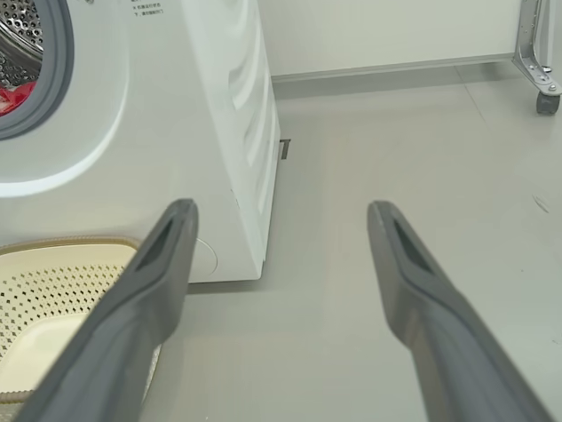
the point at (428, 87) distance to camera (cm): 105.8
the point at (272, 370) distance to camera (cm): 53.9
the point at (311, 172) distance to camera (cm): 86.2
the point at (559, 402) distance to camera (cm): 45.7
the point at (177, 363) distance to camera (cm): 56.8
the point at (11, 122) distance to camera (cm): 50.1
